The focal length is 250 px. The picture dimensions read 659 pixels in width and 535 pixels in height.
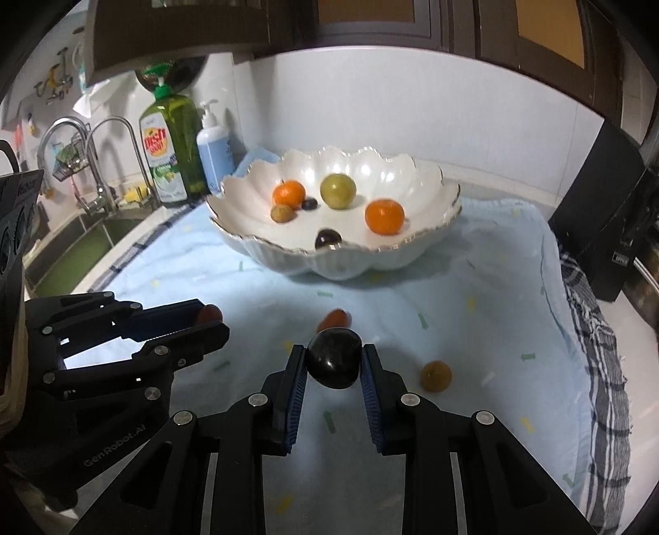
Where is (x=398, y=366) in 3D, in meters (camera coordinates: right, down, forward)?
(0.047, 0.061, 0.174)

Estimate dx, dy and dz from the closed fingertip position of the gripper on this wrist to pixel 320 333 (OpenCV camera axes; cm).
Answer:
(-0.7, -1.2, -0.7)

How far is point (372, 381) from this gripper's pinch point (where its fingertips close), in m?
0.041

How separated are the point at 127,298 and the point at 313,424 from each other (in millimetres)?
263

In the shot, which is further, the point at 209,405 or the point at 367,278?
the point at 367,278

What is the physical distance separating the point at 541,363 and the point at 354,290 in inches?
7.32

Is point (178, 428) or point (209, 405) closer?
point (178, 428)

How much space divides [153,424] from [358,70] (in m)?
0.445

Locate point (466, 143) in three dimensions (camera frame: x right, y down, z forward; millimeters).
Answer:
(211, -219, 315)

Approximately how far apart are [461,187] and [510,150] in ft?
0.373

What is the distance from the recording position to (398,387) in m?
0.088

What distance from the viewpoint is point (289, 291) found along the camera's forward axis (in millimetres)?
234

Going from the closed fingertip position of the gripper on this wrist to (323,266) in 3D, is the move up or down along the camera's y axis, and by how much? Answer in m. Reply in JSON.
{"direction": "up", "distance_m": 0.049}

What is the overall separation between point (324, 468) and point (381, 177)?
361 millimetres

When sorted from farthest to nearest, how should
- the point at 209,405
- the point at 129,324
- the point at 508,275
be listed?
1. the point at 508,275
2. the point at 209,405
3. the point at 129,324

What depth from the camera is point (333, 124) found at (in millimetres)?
360

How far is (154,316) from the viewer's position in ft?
0.397

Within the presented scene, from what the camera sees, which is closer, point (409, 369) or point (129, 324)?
point (129, 324)

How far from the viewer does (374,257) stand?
184 millimetres

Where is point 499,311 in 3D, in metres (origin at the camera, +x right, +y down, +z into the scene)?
(0.157, 0.027, 0.202)

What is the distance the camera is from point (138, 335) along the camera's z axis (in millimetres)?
114

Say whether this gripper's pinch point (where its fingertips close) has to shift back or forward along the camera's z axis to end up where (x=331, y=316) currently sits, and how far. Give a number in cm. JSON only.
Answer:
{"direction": "forward", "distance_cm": 7.0}

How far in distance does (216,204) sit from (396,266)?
20.4 centimetres

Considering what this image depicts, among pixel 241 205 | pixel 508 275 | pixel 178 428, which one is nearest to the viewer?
pixel 178 428

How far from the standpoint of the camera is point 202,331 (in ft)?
0.409

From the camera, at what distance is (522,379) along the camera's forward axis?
0.483 feet

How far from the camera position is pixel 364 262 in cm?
18.6
